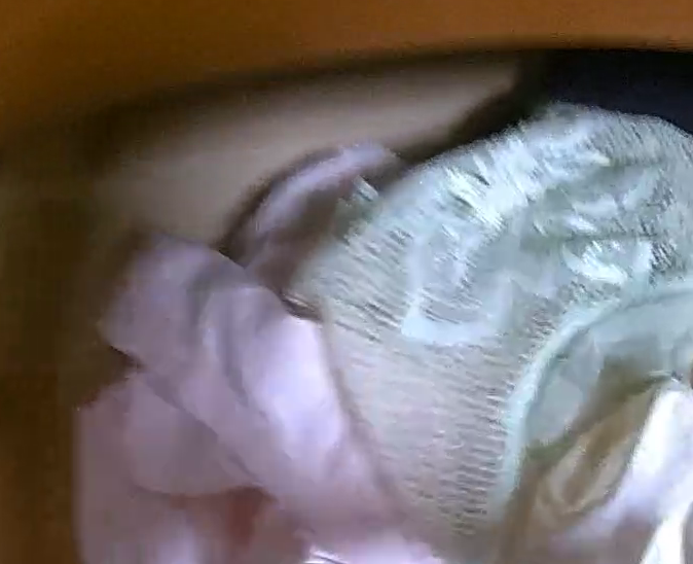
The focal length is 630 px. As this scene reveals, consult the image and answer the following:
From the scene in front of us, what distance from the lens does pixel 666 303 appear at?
0.133 meters

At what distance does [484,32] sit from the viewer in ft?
0.323

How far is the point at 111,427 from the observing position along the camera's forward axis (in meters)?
0.160

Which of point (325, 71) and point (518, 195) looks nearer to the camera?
point (518, 195)

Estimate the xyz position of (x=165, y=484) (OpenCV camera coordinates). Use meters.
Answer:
(-0.050, 0.050, 0.157)

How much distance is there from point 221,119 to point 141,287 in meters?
0.101

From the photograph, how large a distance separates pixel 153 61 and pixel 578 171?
0.103 meters

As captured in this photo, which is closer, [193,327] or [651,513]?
[651,513]

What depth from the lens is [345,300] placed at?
127mm

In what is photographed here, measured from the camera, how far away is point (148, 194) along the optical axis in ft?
0.771

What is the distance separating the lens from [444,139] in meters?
0.214

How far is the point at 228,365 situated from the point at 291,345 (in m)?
0.018

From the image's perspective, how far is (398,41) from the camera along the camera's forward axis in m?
0.102

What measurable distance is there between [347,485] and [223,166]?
0.140 metres

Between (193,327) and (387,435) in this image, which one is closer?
(387,435)

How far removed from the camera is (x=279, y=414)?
13.3 centimetres

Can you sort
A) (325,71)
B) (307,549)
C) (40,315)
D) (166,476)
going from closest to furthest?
(307,549), (166,476), (40,315), (325,71)

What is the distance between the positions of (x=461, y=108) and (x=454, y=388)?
0.126 meters

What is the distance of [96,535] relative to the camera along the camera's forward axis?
157 mm

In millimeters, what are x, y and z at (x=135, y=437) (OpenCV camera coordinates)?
(-58, 38, 159)

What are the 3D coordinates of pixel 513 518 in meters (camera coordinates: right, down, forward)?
(0.033, 0.047, 0.117)

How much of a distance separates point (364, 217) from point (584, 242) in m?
0.051

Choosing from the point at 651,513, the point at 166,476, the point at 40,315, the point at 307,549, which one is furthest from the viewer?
the point at 40,315
